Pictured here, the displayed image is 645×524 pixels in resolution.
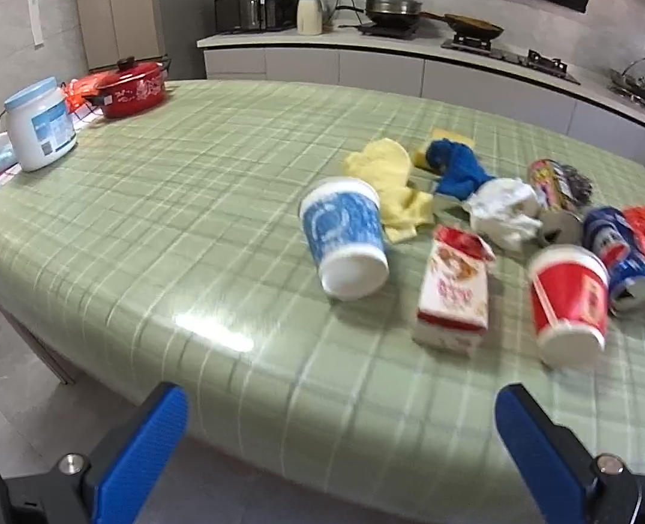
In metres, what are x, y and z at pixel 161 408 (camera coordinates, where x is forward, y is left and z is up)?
(0.097, 0.049, -0.043)

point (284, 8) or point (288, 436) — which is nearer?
point (288, 436)

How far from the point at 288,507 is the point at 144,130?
99.3 centimetres

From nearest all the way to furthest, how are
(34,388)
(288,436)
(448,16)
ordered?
(288,436) → (34,388) → (448,16)

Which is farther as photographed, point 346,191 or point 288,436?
point 346,191

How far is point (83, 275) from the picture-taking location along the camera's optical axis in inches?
12.31

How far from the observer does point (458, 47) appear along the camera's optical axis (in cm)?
151.0

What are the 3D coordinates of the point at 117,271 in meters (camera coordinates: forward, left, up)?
(0.314, 0.197, -0.007)

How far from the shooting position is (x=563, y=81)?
1.29 metres

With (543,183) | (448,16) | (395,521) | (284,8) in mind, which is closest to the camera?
(543,183)

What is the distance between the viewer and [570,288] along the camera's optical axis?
22.5cm

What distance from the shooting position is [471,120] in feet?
1.93

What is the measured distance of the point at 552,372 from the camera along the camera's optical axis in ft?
0.75

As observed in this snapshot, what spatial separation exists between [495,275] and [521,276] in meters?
0.03

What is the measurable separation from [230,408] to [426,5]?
2.30m

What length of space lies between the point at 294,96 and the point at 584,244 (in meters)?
0.57

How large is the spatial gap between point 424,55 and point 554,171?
1462 millimetres

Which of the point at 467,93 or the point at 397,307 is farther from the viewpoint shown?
the point at 467,93

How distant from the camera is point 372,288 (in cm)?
27.6

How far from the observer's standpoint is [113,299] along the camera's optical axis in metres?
0.29

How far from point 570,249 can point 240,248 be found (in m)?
0.29

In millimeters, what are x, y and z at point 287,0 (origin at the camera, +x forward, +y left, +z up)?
(1675, 209, 1470)

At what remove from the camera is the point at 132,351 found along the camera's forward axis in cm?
26.6
